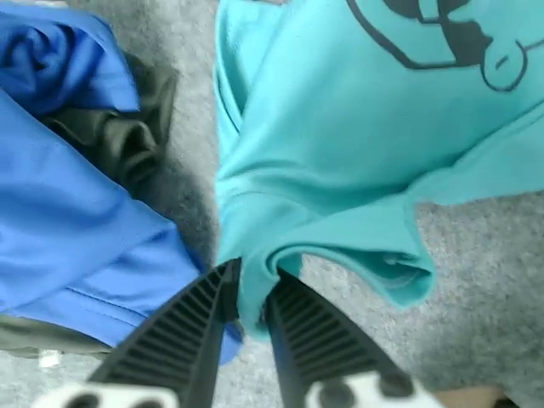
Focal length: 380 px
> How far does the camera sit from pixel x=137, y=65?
~23.2 cm.
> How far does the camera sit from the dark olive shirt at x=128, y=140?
~21.5 cm.
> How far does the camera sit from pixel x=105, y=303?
~21.0 cm.
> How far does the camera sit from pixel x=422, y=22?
~18.3 cm.
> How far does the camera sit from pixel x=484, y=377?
~21.6 cm.
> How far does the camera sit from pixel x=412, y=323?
~22.2 cm.
